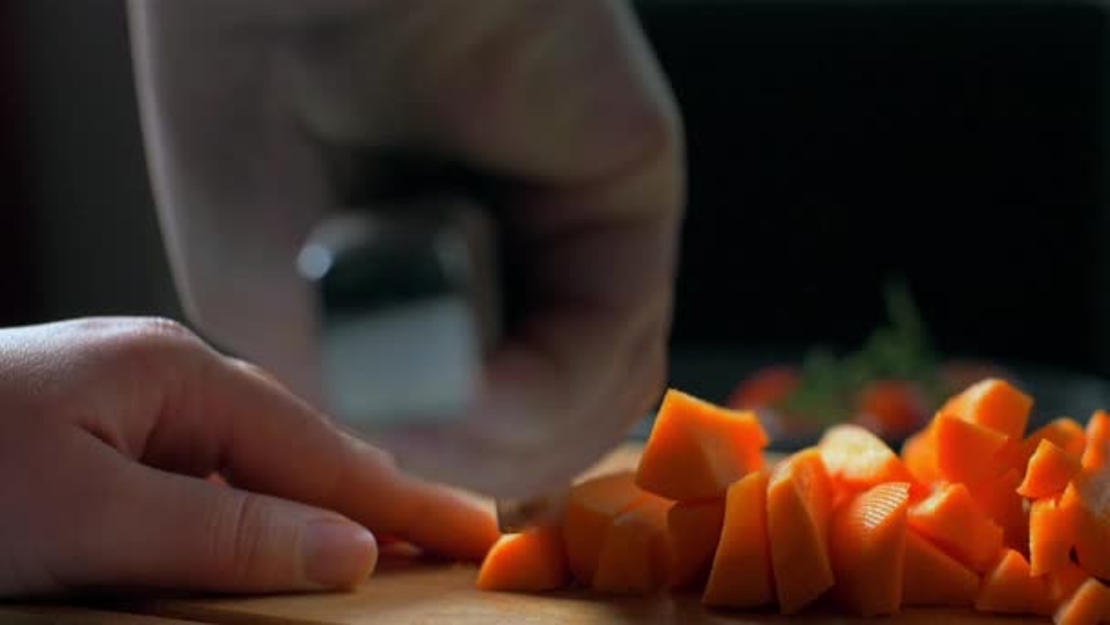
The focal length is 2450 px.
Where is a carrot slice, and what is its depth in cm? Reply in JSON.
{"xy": [800, 529], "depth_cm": 47.1}
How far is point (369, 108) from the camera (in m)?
0.309
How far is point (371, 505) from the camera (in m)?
0.527
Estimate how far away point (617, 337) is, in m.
0.332
